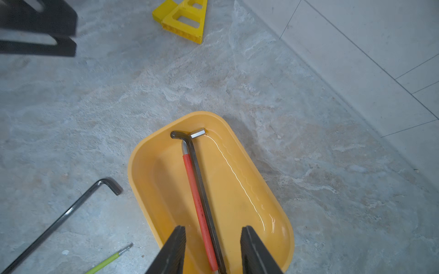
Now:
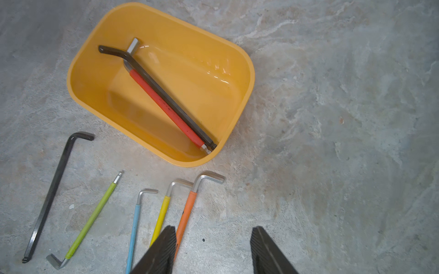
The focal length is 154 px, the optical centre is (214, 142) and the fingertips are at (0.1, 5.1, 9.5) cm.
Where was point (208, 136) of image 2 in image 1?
[224, 264]
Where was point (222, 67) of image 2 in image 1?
[261, 203]
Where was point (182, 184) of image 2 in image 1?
out of view
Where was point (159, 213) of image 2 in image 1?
out of view
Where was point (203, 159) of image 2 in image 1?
out of view
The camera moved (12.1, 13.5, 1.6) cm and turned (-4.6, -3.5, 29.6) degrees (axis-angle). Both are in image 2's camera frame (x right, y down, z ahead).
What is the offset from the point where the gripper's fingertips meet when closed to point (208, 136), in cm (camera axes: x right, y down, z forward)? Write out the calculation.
In image 1: (224, 264)
Lens distortion: small, but non-square pixels can throw off triangulation
Estimated depth ≈ 24.6 cm
Right of the camera = (x − centre x) × depth / focal length = (208 − 214) × 24.6 / 154 = -1.0 cm
Down from the camera = (y − centre y) × depth / focal length = (136 − 142) × 24.6 / 154 = -1.0 cm
From the fingertips = (right, down, depth) − fingertips = (-1.0, -1.0, 24.6) − (0.1, 5.1, 9.5) = (-1.1, -6.1, 15.1) cm
If I closed now, would that point be between the fingertips? no
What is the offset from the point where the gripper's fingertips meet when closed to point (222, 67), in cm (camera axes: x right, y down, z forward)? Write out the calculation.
In image 1: (261, 203)
Lens distortion: small, but non-square pixels can throw off triangulation
Estimated depth ≈ 24.6 cm
Right of the camera ≈ 1.3 cm
Down from the camera ≈ -11.2 cm
From the fingertips = (right, down, depth) − fingertips = (1.3, -11.2, 24.6) − (0.1, 5.1, 9.5) = (1.2, -16.3, 15.1) cm
If I closed now, would that point be between the fingertips? no
